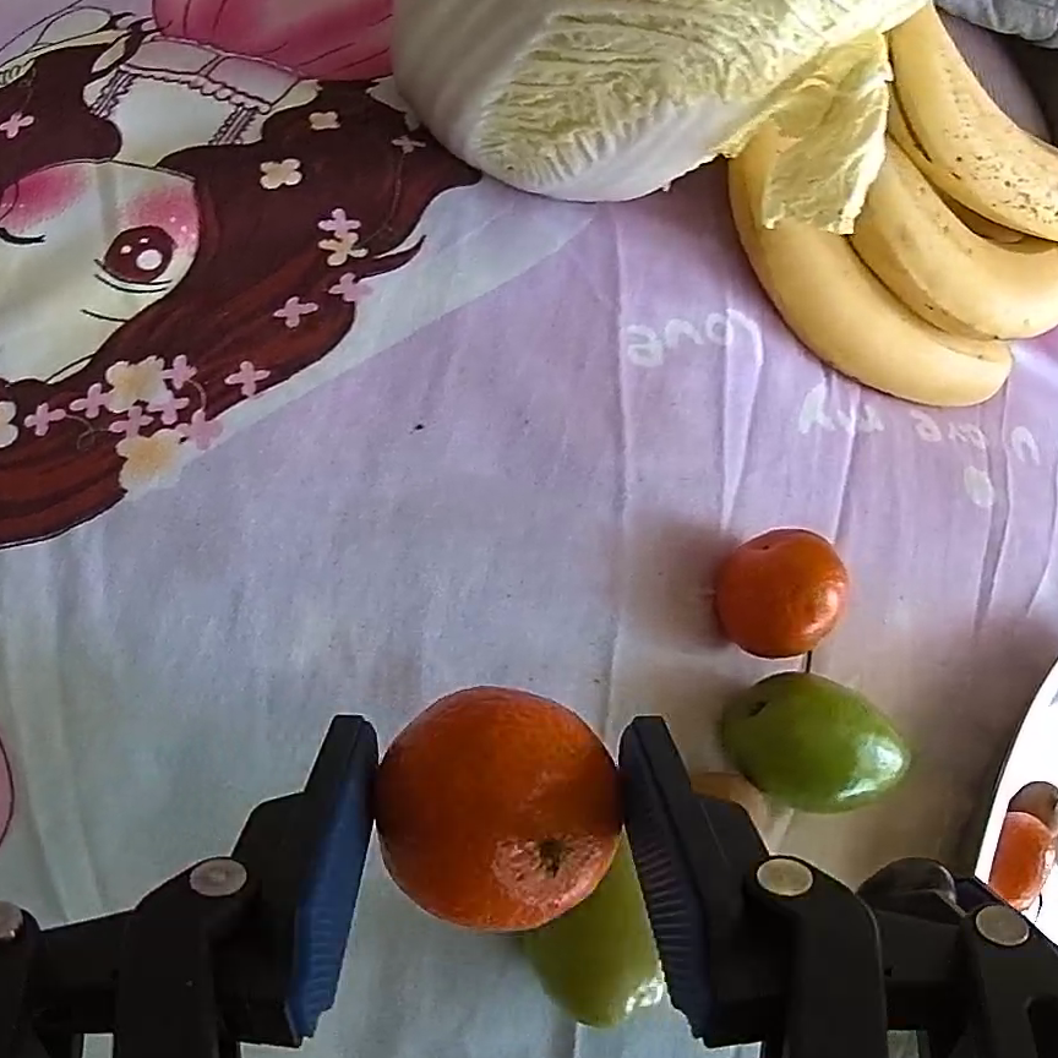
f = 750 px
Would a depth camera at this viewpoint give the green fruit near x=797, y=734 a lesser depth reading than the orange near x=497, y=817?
No
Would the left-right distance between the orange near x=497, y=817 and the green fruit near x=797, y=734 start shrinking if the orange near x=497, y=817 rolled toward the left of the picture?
No
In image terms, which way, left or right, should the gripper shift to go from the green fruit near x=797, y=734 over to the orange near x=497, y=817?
Left
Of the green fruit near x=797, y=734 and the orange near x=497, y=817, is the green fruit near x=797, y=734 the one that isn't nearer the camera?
Yes
